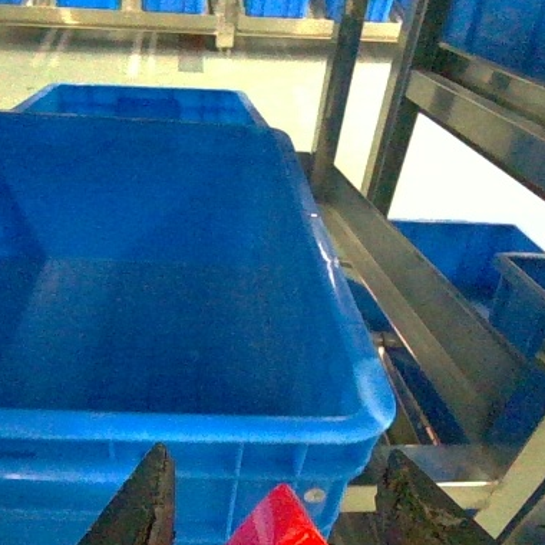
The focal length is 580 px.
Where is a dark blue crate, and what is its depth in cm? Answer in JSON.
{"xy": [86, 101], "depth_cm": 95.5}
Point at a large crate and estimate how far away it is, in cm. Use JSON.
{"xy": [38, 301], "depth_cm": 59.4}
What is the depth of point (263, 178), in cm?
59.5
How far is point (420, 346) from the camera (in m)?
0.639
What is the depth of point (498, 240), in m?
1.276
